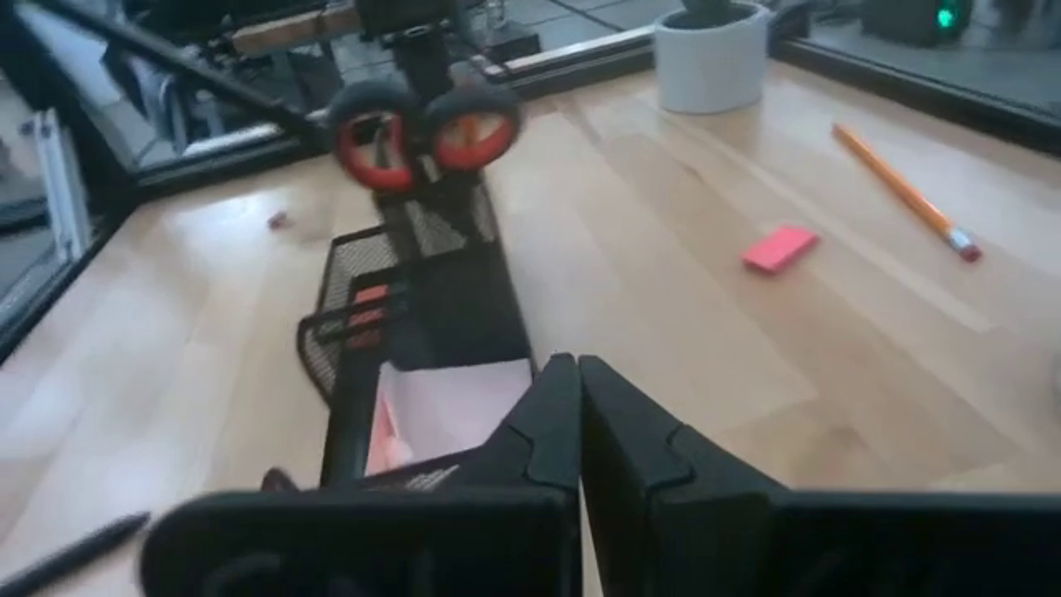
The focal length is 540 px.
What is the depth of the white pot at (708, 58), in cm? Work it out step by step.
Actual size ≈ 9.6 cm
Edges: (655, 61), (766, 55)
Size in the image = √((766 - 655)² + (61 - 55)²) = 111 px
Distance from the camera = focal length × actual size / size in the image = 540 × 9.6 / 111 = 46.7 cm
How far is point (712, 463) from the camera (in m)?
0.07
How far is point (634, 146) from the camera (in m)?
0.47
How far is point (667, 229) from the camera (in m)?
0.36
